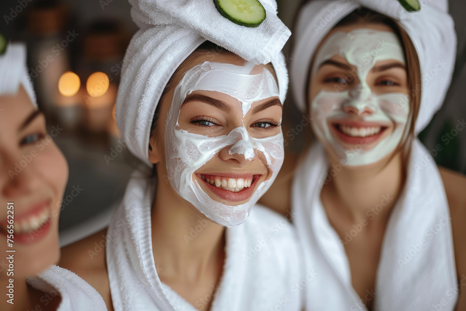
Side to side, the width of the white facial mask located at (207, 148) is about thirteen centimetres.
